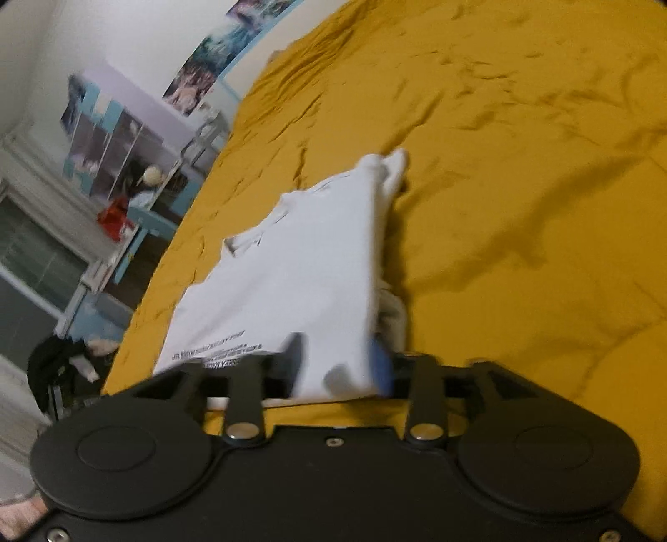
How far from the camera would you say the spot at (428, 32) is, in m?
About 0.606 metres
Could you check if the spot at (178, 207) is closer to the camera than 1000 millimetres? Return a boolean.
False
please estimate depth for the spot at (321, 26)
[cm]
About 119.2 centimetres
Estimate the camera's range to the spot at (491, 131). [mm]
About 241 millimetres
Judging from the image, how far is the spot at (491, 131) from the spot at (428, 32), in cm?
About 62.5 centimetres
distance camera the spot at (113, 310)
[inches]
About 77.3 inches
